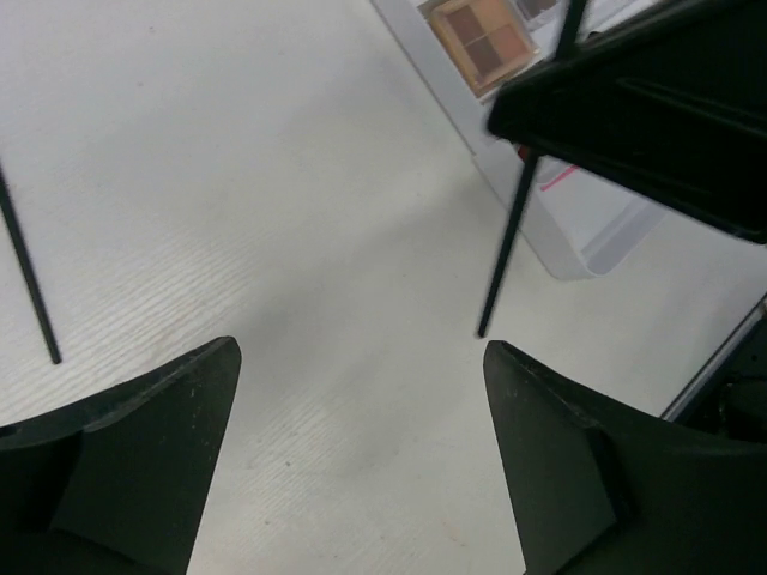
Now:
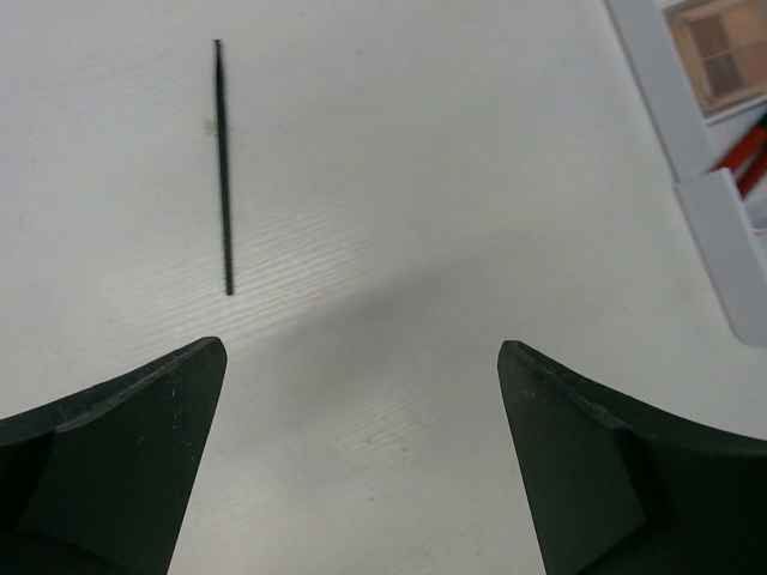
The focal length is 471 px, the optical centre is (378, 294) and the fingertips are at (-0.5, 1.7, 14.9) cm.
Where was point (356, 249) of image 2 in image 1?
[188, 282]
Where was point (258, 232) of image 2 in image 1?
[74, 291]
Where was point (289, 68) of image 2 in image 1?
[58, 113]
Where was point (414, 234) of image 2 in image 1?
[244, 254]
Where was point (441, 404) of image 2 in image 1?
[312, 409]
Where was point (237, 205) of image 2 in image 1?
[41, 268]
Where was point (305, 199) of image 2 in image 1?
[118, 244]
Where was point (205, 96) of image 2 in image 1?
out of view
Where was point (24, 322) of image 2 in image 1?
out of view
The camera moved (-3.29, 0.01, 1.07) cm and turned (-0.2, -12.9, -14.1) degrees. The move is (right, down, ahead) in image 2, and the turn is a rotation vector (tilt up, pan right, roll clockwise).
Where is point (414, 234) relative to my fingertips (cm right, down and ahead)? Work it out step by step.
Match in image 1: (244, 254)
Lens distortion: small
With the camera's turn undone = (244, 254) rotated by (0.2, 12.9, 14.1) degrees = (366, 236)
Shift in x = 366 − 414 = -48 px
Pixels from centre = 366 − 378 = -12 px
Depth = (focal length × move right − pixels from centre × move ahead) / shift = (471 × (-3.29) − (-12) × 1.07) / (-48) = (-1549.59 − (-12.84)) / (-48) = -1536.75 / (-48) = 32.0 cm
Right of the camera = (x − centre x) × depth / focal length = (414 − 378) × 32.0 / 471 = 2.4 cm
Down from the camera = (y − centre y) × depth / focal length = (234 − 294) × 32.0 / 471 = -4.1 cm
Offset = (right, down, depth) − fingertips = (2.4, -4.1, 32.0) − (-0.5, 1.7, 14.9) = (2.9, -5.8, 17.1) cm
Between the fingers? no
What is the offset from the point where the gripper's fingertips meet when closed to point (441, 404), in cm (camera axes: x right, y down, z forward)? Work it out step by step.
Match in image 1: (312, 409)
Lens distortion: small
With the camera's turn undone = (312, 409) rotated by (0.2, 12.9, 14.1) degrees = (392, 399)
Shift in x = 392 − 441 = -49 px
Pixels from centre = 392 − 378 = 14 px
Depth = (focal length × move right − pixels from centre × move ahead) / shift = (471 × (-3.29) − 14 × 1.07) / (-49) = (-1549.59 − 14.98) / (-49) = -1564.57 / (-49) = 31.9 cm
Right of the camera = (x − centre x) × depth / focal length = (441 − 378) × 31.9 / 471 = 4.3 cm
Down from the camera = (y − centre y) × depth / focal length = (404 − 294) × 31.9 / 471 = 7.5 cm
Offset = (right, down, depth) − fingertips = (4.3, 7.5, 31.9) − (-0.5, 1.7, 14.9) = (4.8, 5.8, 17.0) cm
Between the fingers? no
